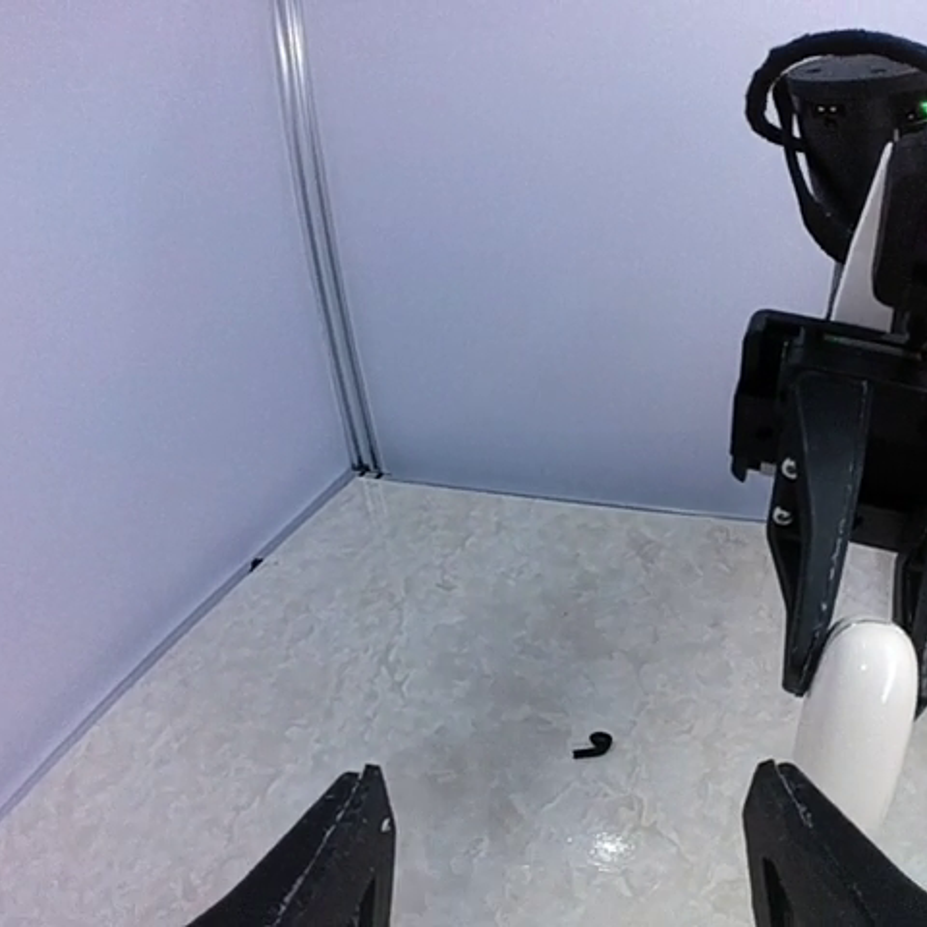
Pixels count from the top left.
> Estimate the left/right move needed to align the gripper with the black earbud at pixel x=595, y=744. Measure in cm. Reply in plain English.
Lining my fingers up with the black earbud at pixel x=595, y=744 takes a sideways move of 2.8 cm right.
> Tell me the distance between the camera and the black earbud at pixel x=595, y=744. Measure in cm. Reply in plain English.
The distance from the camera to the black earbud at pixel x=595, y=744 is 47.8 cm.
